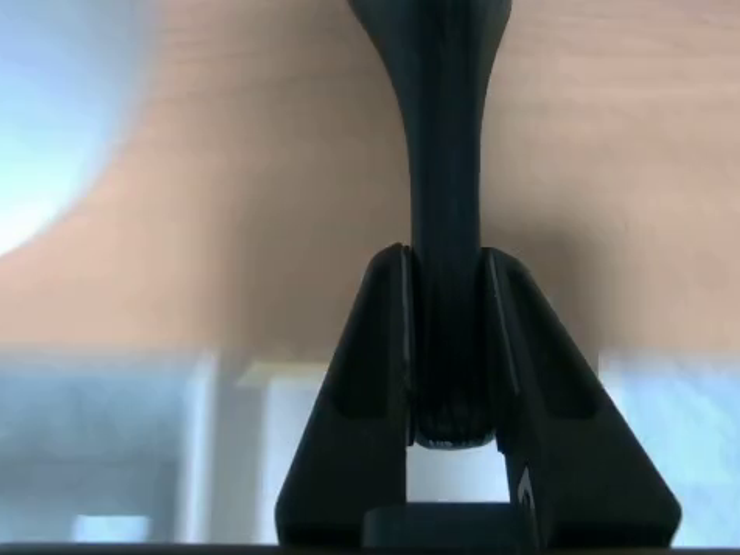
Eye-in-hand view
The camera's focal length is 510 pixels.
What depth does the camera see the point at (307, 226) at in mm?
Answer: 182mm
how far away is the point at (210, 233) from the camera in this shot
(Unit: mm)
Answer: 187mm
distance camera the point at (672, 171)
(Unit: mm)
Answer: 165mm
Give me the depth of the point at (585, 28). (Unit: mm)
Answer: 182mm
